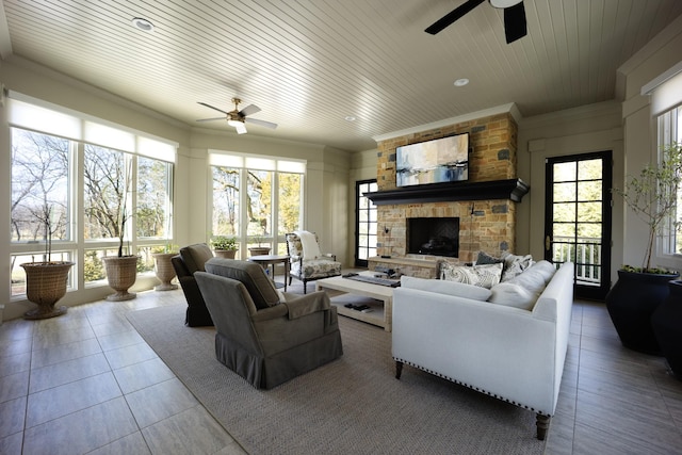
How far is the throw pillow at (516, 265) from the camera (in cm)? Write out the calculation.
Edge pixels: (503, 262), (534, 262)
Real size ~ 28.5 cm
Size in the image = 534 - 503 = 31 px
Focal length ~ 290 px
Distance = focal length * real size / size in the image = 290 * 28.5 / 31 = 266.6 cm
